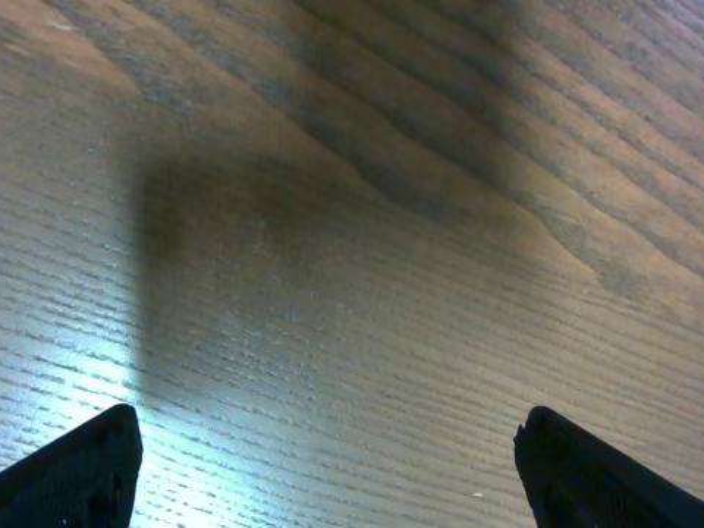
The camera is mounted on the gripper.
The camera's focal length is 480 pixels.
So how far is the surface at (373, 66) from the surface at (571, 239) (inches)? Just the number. 4
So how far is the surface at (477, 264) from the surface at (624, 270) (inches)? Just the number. 2
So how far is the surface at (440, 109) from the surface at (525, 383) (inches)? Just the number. 4
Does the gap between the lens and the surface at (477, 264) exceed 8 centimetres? yes
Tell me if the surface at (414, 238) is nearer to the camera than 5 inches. no
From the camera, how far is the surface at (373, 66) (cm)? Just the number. 15
